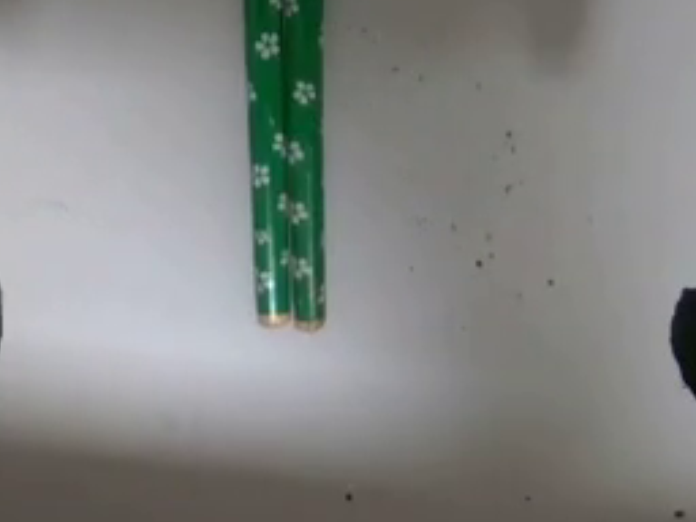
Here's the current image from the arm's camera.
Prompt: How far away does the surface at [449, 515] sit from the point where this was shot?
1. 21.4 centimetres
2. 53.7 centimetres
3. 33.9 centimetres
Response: 1

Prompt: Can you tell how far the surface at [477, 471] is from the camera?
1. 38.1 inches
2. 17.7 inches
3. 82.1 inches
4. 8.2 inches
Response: 4

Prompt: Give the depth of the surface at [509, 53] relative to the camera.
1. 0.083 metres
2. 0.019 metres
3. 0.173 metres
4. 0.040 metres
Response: 3

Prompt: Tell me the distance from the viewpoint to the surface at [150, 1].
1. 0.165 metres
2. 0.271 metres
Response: 1

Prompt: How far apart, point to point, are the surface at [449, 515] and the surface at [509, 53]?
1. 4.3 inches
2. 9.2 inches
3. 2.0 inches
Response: 1

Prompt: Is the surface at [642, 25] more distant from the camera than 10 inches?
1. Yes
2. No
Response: 2

